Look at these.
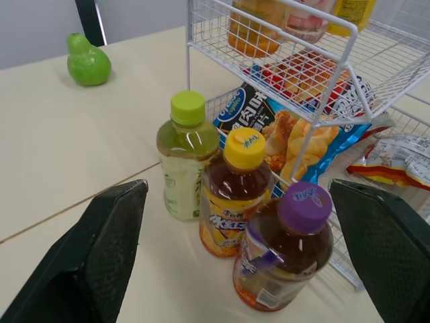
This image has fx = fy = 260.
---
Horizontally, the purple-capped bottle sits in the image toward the right.
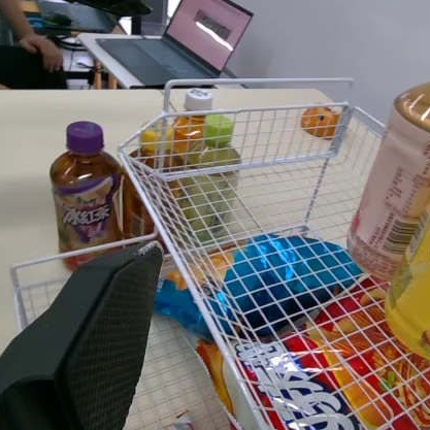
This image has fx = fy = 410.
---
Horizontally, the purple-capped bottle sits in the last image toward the left.
